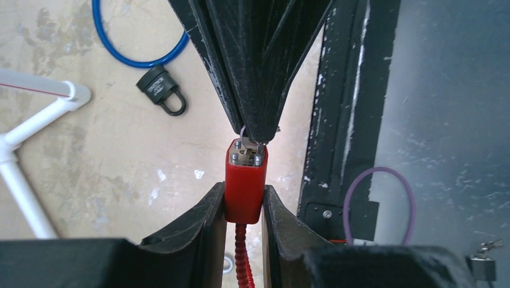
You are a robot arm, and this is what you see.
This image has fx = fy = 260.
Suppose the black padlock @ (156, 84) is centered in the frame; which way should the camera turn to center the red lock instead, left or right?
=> Right.
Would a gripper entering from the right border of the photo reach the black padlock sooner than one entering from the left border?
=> No.
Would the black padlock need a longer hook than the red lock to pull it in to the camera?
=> Yes.
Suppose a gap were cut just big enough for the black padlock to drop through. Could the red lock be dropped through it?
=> Yes.
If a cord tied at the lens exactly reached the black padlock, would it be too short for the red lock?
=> No.
